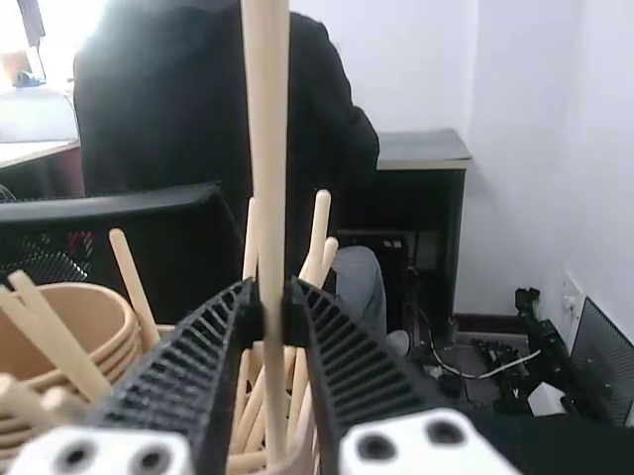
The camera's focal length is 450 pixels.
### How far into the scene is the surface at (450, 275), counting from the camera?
Around 1313 mm

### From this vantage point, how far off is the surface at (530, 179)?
Around 1259 mm

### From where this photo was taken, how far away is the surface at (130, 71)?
Around 644 mm

